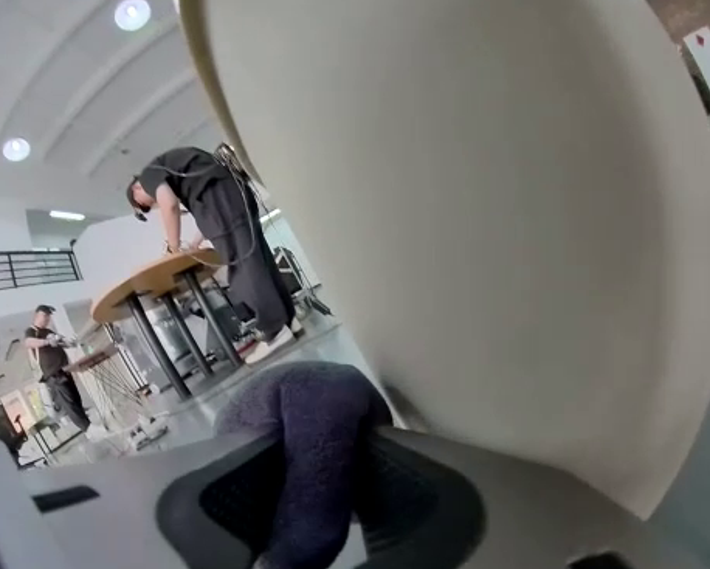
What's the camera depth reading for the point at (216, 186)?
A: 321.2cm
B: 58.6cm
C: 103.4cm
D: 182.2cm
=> C
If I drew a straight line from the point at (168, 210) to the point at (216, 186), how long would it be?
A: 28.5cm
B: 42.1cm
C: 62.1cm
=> A
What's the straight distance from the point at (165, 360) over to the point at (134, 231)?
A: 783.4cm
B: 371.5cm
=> B
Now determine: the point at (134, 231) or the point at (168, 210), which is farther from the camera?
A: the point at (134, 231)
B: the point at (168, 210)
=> A
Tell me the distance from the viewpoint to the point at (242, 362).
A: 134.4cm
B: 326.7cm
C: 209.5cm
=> A
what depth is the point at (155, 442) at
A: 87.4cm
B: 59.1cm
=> B
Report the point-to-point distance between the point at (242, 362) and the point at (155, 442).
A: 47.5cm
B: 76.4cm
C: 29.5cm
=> B
